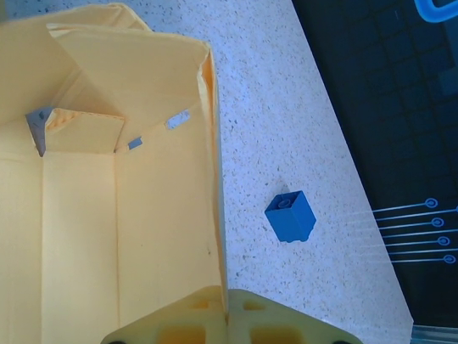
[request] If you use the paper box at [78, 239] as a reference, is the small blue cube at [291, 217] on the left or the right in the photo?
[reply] Right.
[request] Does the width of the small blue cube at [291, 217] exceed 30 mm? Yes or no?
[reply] Yes.
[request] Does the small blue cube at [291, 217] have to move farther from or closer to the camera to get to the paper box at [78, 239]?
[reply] Closer.
